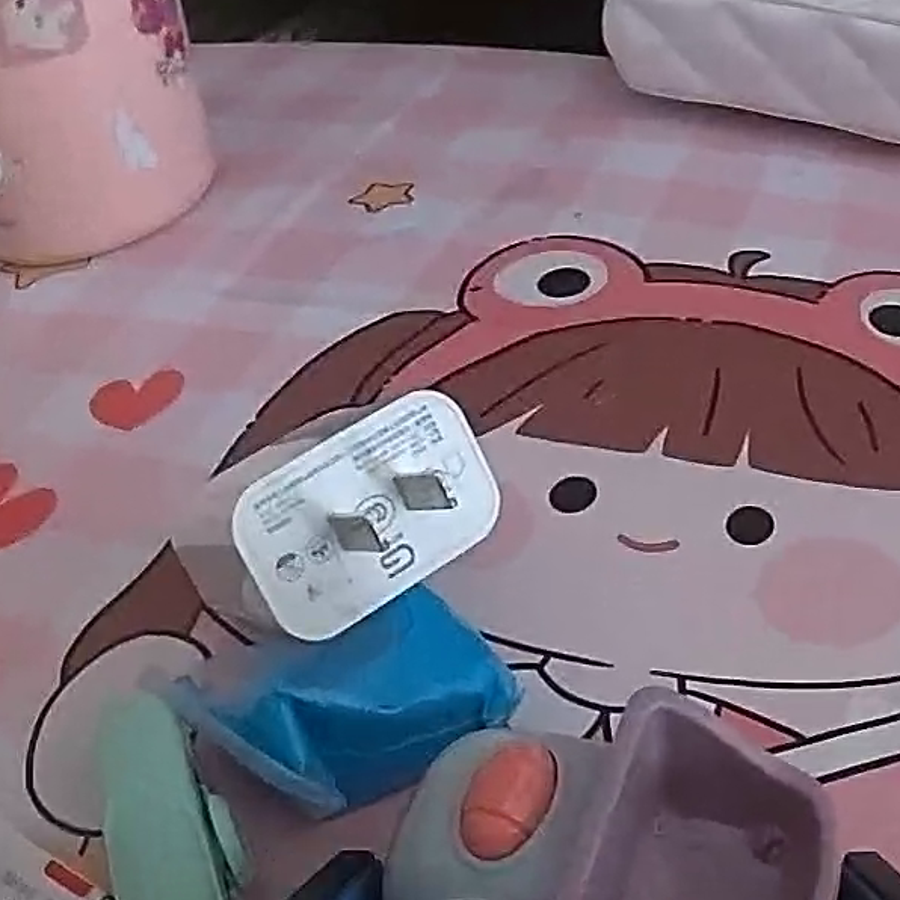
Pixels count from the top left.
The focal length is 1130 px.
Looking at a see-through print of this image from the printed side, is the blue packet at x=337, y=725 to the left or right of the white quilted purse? Left.
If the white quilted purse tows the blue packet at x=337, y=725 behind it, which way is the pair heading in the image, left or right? Right.
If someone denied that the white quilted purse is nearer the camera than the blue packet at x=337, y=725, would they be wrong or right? Right.
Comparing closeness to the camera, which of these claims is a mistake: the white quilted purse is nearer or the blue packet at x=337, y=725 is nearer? The white quilted purse is nearer.
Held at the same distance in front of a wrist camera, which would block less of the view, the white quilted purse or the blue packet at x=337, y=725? The blue packet.
